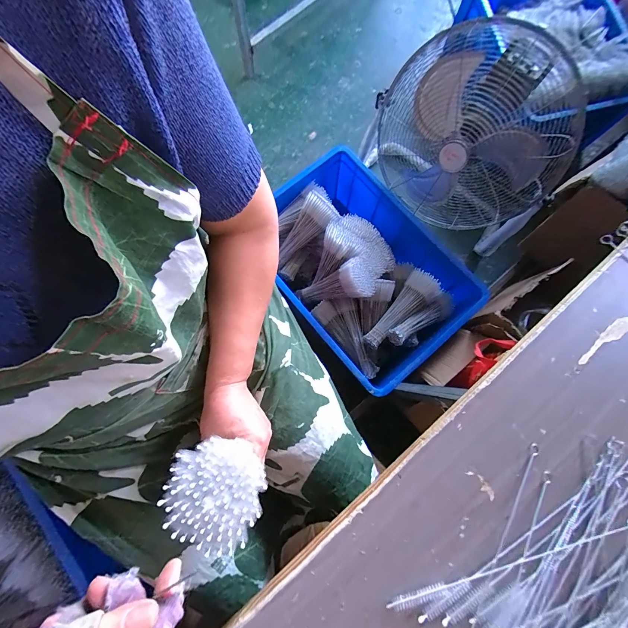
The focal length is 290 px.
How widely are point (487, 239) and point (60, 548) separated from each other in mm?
1198

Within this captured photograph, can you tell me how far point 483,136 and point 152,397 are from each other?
2.800 ft

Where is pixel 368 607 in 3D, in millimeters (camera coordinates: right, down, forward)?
(50, 267, 268)

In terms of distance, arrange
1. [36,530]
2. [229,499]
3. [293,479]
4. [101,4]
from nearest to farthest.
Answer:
[101,4], [229,499], [293,479], [36,530]

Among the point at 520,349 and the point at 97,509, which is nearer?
the point at 520,349

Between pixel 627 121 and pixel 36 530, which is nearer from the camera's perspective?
pixel 36 530

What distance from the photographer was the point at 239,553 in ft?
1.223

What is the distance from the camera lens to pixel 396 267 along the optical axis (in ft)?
2.869

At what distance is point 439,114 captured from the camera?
72.9 cm

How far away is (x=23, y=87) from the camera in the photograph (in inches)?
4.80

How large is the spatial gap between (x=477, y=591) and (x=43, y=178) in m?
0.440

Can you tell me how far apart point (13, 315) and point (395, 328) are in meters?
0.691

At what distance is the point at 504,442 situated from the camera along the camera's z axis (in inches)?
11.56

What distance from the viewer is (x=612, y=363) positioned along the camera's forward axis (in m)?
0.306

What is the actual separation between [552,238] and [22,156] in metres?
1.035

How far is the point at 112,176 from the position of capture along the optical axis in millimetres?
159

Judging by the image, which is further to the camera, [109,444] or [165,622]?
[109,444]

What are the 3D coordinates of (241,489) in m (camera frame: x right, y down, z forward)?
(-0.060, 0.144, 0.243)

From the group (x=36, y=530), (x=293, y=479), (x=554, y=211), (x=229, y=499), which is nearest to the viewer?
(x=229, y=499)

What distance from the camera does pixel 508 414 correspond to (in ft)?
0.977

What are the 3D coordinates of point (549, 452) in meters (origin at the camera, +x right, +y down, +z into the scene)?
(0.233, 0.137, 0.291)

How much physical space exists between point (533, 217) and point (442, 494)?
0.804 meters

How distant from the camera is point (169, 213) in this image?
0.626 feet
